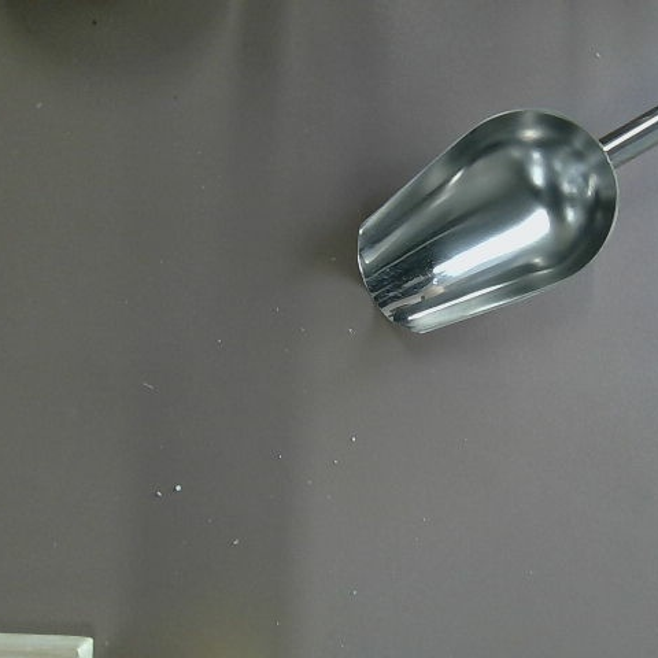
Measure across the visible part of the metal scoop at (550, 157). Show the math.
Real span ≈ 8.4 cm
Endpoints: (517, 111), (607, 237)
Apparent span = √((607 - 517)² + (237 - 111)²) = 155 px
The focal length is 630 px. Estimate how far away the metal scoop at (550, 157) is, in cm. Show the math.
Depth = focal length × real span / apparent span = 630 × 8.4 / 155 = 34.1 cm
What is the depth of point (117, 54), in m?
0.370
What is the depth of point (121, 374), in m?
0.361
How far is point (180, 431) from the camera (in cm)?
36.1
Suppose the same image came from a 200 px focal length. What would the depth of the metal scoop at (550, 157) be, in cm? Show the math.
Depth = focal length × real span / apparent span = 200 × 8.4 / 155 = 10.8 cm
